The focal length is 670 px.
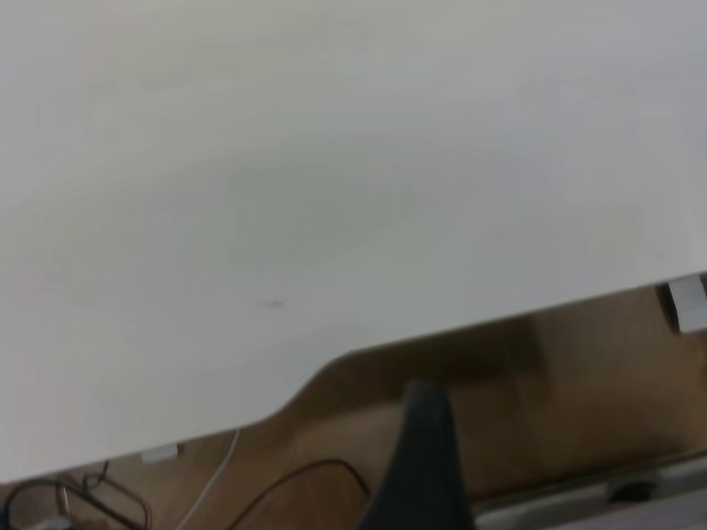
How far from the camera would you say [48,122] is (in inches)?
16.06

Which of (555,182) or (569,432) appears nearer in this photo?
(555,182)

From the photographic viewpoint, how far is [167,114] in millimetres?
411

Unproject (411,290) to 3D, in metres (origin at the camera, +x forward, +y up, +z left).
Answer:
(0.381, -0.010, -0.028)

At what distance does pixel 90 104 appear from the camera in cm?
41.2

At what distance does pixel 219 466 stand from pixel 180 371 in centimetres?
87.2

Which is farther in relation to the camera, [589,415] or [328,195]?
[589,415]

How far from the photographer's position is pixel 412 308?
0.38 meters

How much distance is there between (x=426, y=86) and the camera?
16.52 inches

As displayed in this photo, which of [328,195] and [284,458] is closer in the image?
[328,195]

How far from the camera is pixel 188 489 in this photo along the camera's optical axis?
1169mm

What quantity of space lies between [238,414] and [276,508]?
0.87 m

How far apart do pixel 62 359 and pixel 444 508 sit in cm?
32.8

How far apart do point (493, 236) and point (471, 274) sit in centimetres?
2.7

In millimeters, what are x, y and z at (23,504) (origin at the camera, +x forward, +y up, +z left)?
(1174, -399, 580)

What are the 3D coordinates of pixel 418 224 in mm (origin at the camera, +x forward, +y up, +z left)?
(393, 28, -33)

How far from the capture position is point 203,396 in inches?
14.22

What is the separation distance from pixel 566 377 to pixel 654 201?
85.5 centimetres

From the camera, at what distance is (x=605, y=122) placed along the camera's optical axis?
1.359 feet

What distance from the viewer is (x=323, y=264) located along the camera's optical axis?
0.39 meters

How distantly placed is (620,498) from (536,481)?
0.943ft
